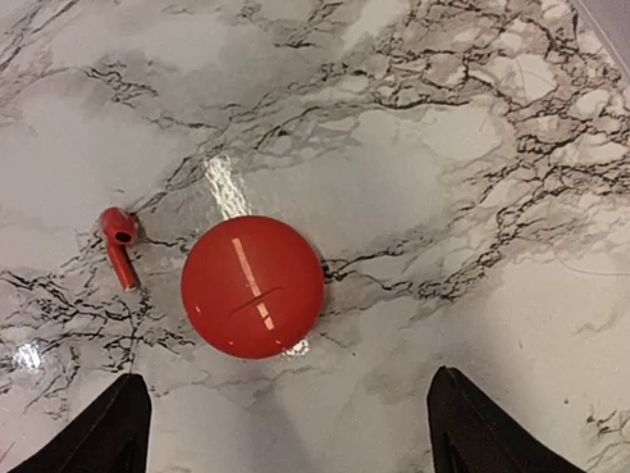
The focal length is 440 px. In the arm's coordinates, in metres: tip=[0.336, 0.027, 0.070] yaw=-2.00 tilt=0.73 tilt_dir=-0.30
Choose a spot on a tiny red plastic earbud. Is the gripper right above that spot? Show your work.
Tiny red plastic earbud: pixel (119, 224)
Where the gripper would land: (308, 360)
Gap right in the picture ≈ -0.068 m
Gap up in the picture ≈ 0.048 m
Picture right, in the arm's axes = (cos(yaw), sin(yaw)) = (cos(-2.00), sin(-2.00)) = (-0.416, -0.909)
Picture up, in the arm's axes = (-sin(yaw), cos(yaw)) = (0.909, -0.416)
Move = gap right · picture right + gap up · picture up = -0.068 · (-0.416, -0.909) + 0.048 · (0.909, -0.416) = (0.072, 0.042) m
New position = tip + move = (0.336, 0.027) + (0.072, 0.042) = (0.408, 0.069) m
Length of the move = √(0.072² + 0.042²) = 0.083 m
Lined up (within 0.02 m)? 0.083 ≥ 0.02, so no
